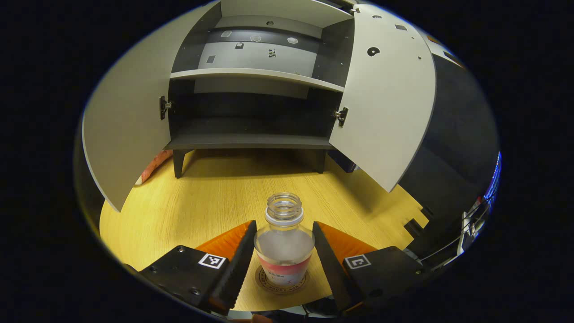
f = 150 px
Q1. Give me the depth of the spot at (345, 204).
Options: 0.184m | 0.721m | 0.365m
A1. 0.365m

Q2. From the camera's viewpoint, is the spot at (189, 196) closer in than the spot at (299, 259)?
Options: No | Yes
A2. No

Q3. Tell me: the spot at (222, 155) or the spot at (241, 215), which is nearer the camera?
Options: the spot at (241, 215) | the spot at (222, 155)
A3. the spot at (241, 215)

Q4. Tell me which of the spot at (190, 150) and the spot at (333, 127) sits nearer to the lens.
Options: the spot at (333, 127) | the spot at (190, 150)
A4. the spot at (190, 150)

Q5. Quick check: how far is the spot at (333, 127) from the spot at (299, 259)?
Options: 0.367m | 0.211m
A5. 0.367m

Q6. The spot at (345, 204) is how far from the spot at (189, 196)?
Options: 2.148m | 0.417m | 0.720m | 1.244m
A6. 0.417m

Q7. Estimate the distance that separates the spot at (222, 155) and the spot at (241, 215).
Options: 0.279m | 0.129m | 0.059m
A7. 0.279m

